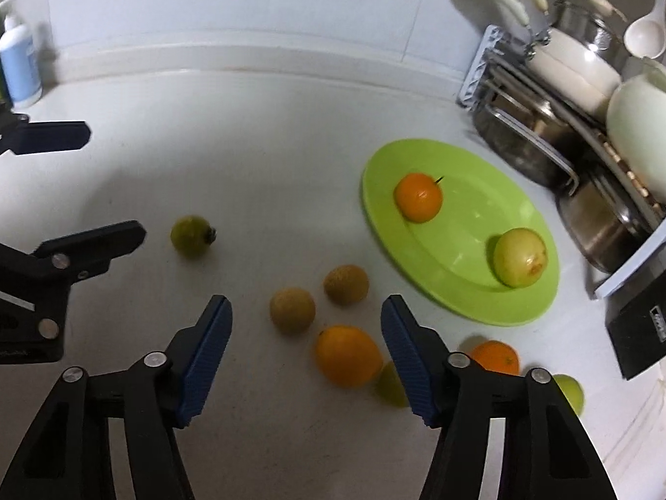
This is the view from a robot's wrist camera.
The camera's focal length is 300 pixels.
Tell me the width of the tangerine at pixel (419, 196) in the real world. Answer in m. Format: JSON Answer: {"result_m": 0.041}
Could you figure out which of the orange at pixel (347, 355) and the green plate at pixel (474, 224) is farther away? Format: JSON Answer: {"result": "green plate"}
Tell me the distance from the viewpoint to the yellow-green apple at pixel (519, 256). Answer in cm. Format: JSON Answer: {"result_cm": 19.0}
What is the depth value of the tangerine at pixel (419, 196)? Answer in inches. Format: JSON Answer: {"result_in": 8.8}
